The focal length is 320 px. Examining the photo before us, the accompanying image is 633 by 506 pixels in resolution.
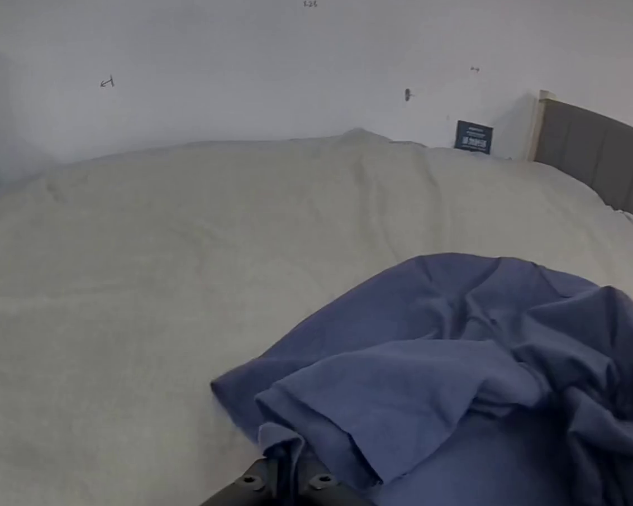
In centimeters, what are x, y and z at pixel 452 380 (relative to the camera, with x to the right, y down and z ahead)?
(7.1, 6.2, 14.6)

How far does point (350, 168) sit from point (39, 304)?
1.773 feet

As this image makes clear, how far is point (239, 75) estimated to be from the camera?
2.950 ft

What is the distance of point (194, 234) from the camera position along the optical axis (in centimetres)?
33.7

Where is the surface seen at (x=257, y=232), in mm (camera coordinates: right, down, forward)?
(-64, -24, 346)

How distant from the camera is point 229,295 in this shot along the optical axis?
9.86 inches

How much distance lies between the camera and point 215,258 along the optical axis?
11.66 inches

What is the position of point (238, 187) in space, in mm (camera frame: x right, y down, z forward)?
(-117, -104, 479)

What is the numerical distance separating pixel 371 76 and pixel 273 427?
1106 millimetres

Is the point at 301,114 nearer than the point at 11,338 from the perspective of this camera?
No

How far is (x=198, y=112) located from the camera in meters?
0.92

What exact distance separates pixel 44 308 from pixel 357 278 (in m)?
0.29

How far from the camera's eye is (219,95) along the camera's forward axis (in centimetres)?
91.4

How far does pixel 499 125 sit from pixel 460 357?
1306 millimetres

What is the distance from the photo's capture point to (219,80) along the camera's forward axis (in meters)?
0.89

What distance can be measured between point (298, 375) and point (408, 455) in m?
0.07

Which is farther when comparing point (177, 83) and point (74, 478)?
point (177, 83)

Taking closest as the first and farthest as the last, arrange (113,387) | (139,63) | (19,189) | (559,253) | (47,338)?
(113,387) → (47,338) → (559,253) → (19,189) → (139,63)

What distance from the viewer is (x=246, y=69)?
89.2 centimetres

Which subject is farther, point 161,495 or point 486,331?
point 486,331

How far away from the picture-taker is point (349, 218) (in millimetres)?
394

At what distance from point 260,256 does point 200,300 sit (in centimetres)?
8.0

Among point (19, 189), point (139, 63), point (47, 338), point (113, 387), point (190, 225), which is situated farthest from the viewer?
point (139, 63)
